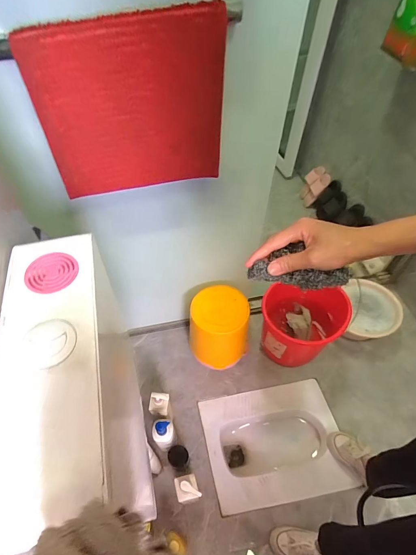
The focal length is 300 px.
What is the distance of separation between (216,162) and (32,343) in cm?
71.5

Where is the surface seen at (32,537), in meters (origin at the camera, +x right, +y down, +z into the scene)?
(-0.150, 0.222, 0.210)

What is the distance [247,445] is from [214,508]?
341 mm

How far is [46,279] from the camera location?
0.36 metres

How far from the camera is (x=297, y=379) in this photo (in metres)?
1.35

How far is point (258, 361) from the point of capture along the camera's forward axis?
4.551 ft

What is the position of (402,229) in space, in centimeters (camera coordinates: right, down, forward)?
(20.8, -4.6, 36.4)

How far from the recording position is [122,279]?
1.22 metres

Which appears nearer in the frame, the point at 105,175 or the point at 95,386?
the point at 95,386

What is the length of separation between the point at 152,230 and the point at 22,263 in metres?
0.73

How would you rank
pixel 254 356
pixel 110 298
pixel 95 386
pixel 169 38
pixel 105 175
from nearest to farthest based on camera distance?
pixel 95 386, pixel 169 38, pixel 105 175, pixel 110 298, pixel 254 356

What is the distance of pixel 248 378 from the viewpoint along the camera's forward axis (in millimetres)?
1326

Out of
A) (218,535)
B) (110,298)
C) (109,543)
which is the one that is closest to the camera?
(109,543)

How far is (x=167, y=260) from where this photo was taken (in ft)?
4.02

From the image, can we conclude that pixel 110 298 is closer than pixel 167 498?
No

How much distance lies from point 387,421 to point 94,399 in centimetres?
131.9

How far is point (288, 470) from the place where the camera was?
109.5 centimetres

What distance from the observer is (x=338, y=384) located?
1.33 m

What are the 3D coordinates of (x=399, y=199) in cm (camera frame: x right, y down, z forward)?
(92.1, -35.3, 167.1)

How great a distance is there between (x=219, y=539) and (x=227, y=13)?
4.757 feet

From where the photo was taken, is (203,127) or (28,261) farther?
(203,127)

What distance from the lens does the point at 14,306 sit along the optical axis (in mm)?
338

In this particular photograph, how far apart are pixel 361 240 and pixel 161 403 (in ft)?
2.79
